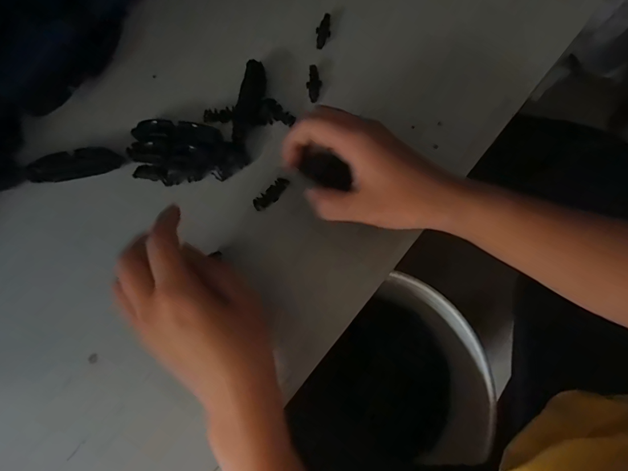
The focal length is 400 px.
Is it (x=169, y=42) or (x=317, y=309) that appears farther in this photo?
(x=169, y=42)

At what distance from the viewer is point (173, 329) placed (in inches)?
9.00

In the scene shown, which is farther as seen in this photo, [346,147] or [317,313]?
[317,313]

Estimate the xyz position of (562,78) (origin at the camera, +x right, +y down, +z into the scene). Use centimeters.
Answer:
(60.1, -38.0, 95.8)

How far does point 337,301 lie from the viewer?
0.330m

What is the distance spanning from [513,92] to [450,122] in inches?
2.58

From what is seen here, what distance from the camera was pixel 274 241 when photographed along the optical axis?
339 millimetres

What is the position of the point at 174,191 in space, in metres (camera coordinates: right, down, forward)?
(-0.119, -0.037, 0.336)

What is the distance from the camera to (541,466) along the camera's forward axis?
1.187 feet

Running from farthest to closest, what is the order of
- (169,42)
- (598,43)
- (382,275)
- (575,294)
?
1. (598,43)
2. (169,42)
3. (382,275)
4. (575,294)

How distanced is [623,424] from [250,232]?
1.277ft

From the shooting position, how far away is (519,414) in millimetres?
452

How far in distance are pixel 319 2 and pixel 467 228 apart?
27.7cm

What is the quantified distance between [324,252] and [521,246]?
5.99 inches

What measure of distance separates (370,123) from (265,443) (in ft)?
0.715

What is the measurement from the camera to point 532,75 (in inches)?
14.03

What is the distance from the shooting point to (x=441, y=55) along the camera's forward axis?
381mm

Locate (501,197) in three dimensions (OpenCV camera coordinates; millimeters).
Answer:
(123, -25, 260)

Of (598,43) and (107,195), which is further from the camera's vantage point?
(598,43)

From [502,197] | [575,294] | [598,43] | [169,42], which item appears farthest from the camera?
[598,43]

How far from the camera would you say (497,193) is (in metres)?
0.260

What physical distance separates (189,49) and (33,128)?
0.525ft

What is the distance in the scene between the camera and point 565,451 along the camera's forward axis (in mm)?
360
